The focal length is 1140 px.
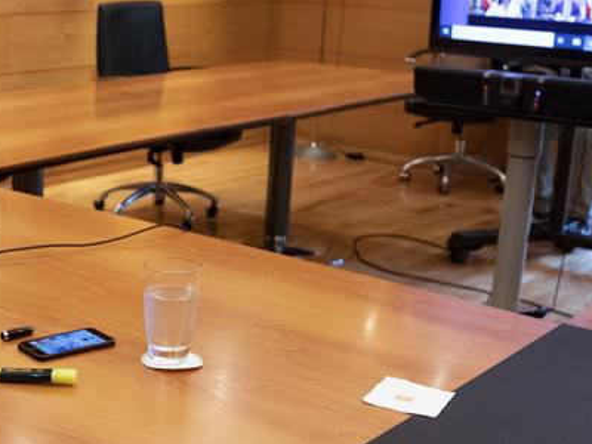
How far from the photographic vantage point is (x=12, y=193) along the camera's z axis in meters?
2.69

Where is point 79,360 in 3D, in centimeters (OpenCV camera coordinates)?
(-32, 21, 168)

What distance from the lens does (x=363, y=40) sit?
7.47 meters

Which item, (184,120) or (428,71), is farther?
(184,120)

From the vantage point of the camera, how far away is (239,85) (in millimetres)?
4824

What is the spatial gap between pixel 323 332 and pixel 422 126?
558 cm

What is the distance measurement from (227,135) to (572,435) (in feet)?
9.60

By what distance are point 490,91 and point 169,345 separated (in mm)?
1730

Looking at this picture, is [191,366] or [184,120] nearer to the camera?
[191,366]

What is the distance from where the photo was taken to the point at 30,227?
2.38 metres

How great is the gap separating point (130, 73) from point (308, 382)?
380cm

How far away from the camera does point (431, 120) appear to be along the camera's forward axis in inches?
267

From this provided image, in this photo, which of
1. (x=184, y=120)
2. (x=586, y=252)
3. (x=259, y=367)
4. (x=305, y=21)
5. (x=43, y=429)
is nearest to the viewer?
(x=43, y=429)

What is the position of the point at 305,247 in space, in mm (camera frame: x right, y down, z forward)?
(34, 119, 5336)

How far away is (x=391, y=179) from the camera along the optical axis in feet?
22.7

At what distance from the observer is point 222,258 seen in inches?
89.6

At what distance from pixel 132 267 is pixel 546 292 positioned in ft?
10.2

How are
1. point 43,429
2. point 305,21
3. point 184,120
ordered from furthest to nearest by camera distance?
point 305,21 → point 184,120 → point 43,429

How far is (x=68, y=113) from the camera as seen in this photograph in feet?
12.9

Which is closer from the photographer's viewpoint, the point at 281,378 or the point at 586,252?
the point at 281,378

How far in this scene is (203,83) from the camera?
4.84 meters

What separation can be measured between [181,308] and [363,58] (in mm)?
5965

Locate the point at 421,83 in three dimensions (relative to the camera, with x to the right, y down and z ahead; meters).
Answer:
(0.34, -0.39, 3.34)
